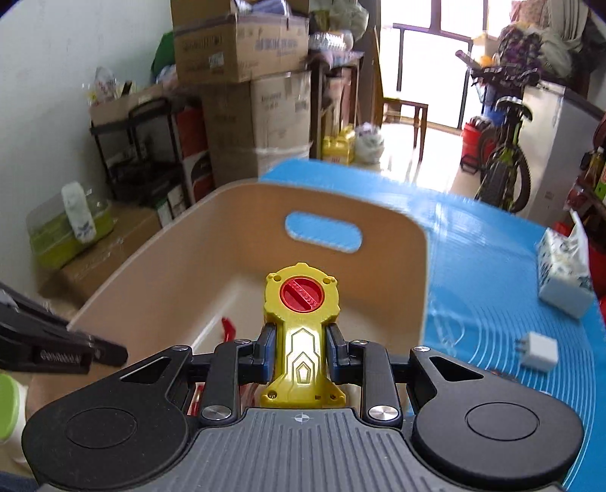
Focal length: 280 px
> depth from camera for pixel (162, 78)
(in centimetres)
88.8 centimetres
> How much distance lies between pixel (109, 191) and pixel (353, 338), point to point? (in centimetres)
120.0 centimetres
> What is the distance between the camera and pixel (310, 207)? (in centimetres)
27.2 centimetres
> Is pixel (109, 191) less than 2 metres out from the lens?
Yes
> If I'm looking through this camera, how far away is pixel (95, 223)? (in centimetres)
72.6 centimetres
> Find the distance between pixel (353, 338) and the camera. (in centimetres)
27.4 centimetres
